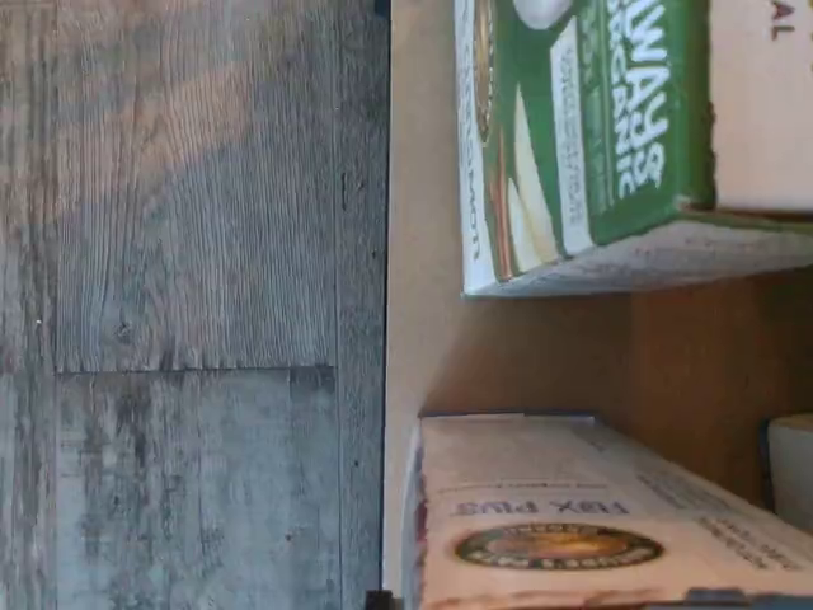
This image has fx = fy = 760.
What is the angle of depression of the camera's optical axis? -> 88°
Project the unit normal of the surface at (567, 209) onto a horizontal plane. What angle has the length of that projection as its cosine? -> 2°
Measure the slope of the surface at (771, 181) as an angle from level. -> 3°
